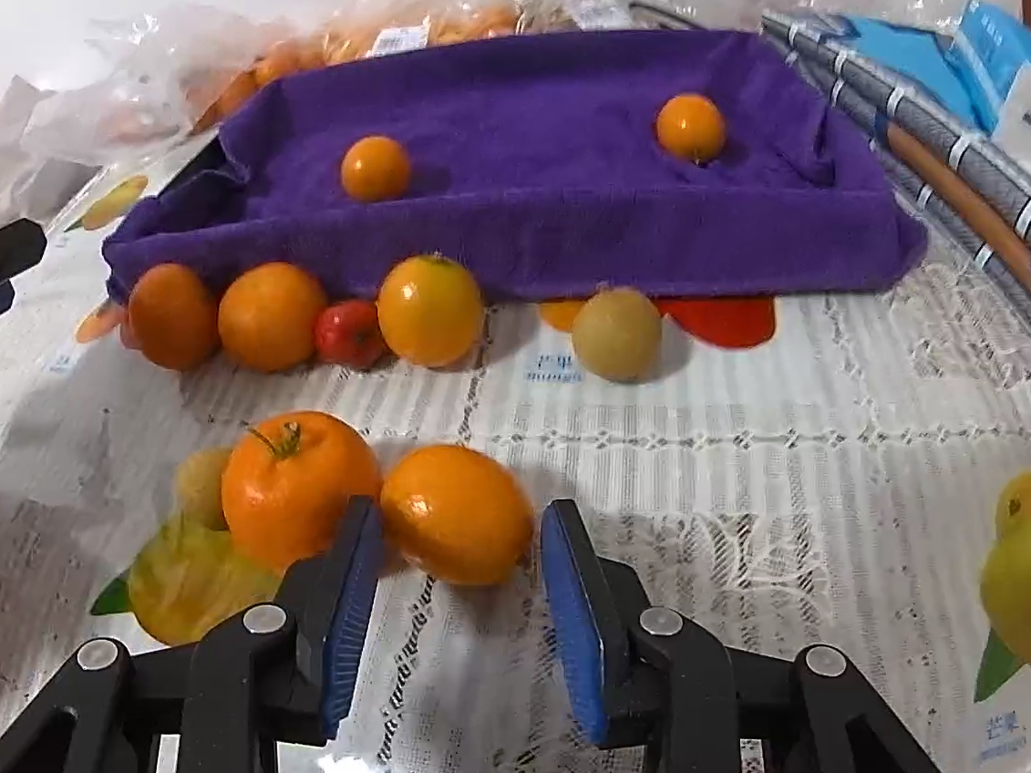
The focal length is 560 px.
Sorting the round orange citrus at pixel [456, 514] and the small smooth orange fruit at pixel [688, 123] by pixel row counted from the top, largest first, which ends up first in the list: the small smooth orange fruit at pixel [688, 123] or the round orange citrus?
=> The round orange citrus
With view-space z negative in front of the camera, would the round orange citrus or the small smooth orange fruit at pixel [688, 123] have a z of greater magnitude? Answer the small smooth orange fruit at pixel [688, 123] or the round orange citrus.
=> The small smooth orange fruit
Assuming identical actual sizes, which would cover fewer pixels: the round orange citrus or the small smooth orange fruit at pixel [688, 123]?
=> The small smooth orange fruit
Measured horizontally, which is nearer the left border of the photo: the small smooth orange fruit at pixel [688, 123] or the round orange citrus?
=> The round orange citrus
